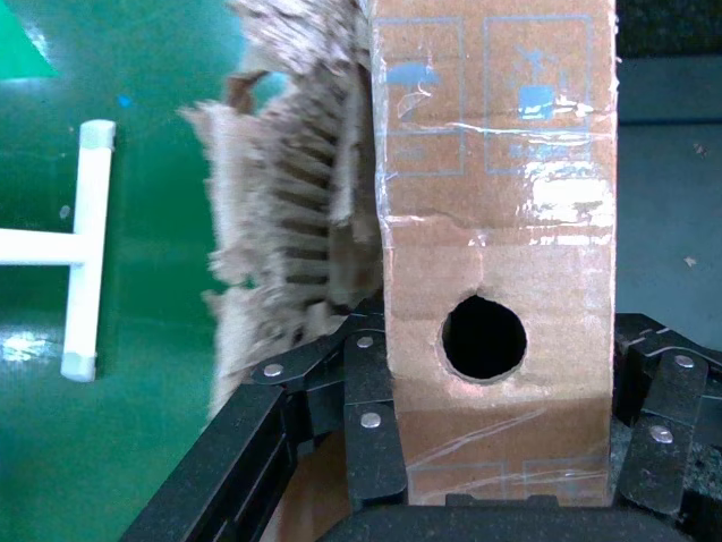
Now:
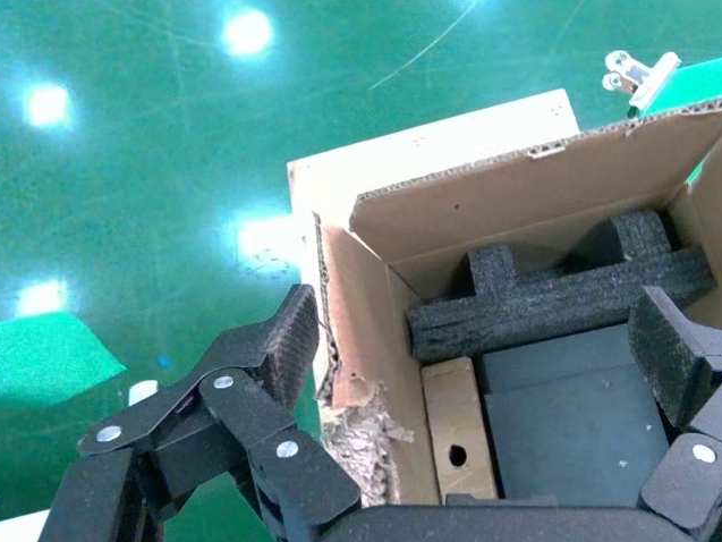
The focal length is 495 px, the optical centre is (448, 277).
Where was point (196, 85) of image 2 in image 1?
out of view
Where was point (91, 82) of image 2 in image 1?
out of view
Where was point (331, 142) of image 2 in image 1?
out of view
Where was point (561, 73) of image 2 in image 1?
out of view
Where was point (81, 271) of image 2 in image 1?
out of view
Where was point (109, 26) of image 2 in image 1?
out of view
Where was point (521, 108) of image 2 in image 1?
out of view
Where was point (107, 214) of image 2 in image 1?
out of view
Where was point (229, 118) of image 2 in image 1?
out of view
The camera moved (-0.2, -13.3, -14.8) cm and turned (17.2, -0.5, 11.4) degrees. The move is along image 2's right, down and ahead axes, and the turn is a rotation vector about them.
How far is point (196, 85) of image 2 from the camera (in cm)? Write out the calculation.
Same point in image 1: out of view, so can't triangulate
Estimated depth ≈ 53.1 cm
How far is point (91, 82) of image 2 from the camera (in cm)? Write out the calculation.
Same point in image 1: out of view, so can't triangulate
Estimated depth ≈ 54.8 cm
